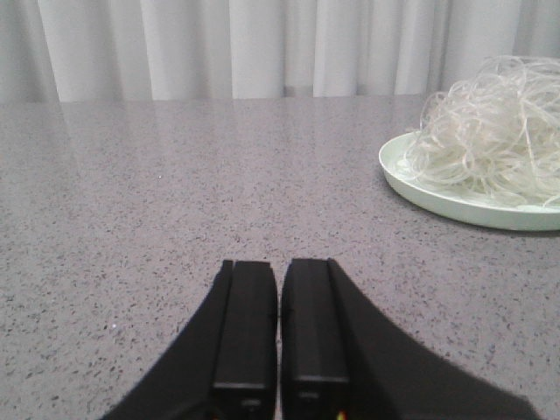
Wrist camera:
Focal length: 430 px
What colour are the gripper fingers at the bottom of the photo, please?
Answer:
Mostly black
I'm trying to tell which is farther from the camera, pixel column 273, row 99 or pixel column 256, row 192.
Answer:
pixel column 273, row 99
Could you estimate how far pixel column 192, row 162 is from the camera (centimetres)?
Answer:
43.5 cm
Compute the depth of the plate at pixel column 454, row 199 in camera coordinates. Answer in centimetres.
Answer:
29.5 cm
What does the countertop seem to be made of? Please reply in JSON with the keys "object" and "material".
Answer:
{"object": "countertop", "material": "speckled stone, such as granite, or a stone-like material"}
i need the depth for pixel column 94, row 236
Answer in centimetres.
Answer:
30.4 cm
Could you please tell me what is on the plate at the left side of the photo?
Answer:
The plate is actually at the right side, and it holds a tangled heap of thin, translucent strands.
